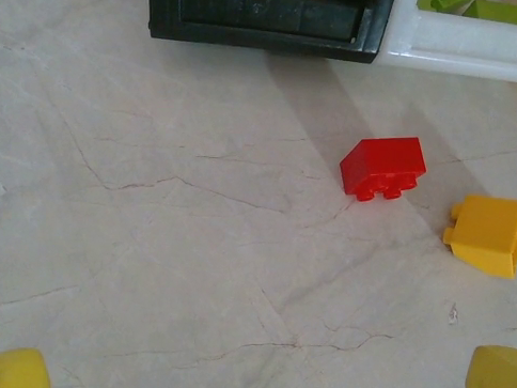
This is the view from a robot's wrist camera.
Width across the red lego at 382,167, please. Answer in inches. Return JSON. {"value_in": 1.7}
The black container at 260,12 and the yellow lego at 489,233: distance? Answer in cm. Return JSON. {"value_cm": 16.2}
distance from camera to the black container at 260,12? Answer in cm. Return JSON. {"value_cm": 21.0}
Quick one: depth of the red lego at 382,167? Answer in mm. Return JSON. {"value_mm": 204}
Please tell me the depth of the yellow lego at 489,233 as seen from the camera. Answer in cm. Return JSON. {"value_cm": 21.2}
